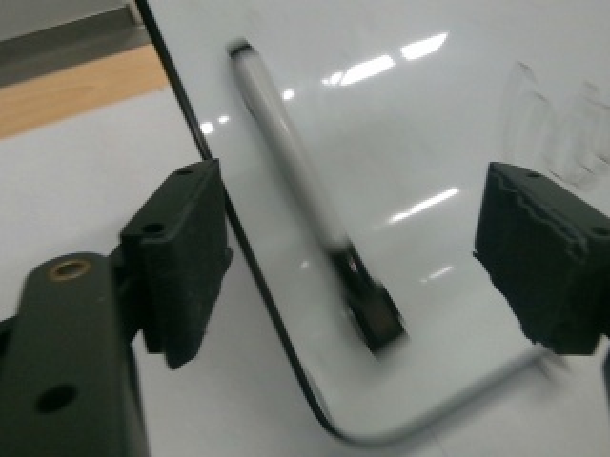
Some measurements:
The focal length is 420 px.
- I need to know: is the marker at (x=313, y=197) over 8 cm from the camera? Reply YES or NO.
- YES
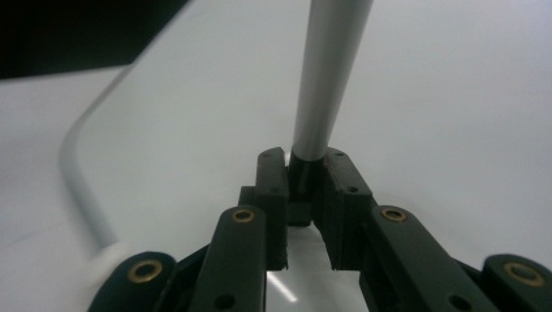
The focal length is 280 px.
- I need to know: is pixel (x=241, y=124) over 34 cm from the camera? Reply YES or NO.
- NO
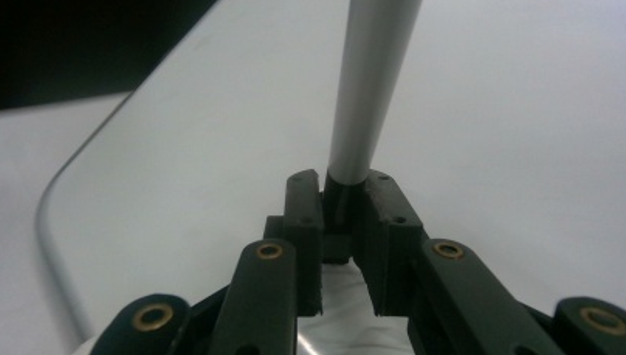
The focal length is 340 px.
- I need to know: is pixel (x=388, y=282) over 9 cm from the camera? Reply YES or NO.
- NO
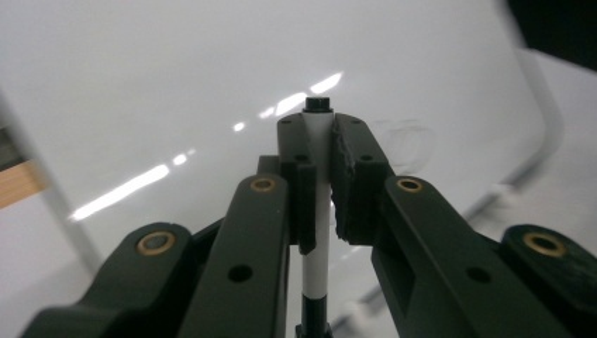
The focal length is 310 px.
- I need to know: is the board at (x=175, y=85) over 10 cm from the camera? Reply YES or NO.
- YES
